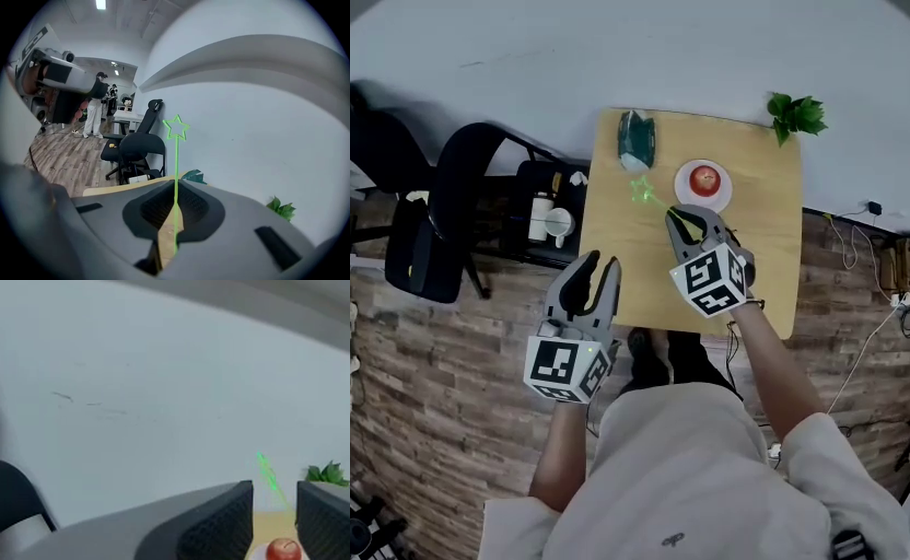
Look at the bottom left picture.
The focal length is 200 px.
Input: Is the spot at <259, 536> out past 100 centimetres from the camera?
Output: nope
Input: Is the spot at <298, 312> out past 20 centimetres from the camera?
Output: yep
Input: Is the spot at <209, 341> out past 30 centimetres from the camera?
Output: yep
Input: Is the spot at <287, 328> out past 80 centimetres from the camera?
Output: nope
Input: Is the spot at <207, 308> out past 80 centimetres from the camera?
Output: nope
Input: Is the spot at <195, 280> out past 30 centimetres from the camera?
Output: yep
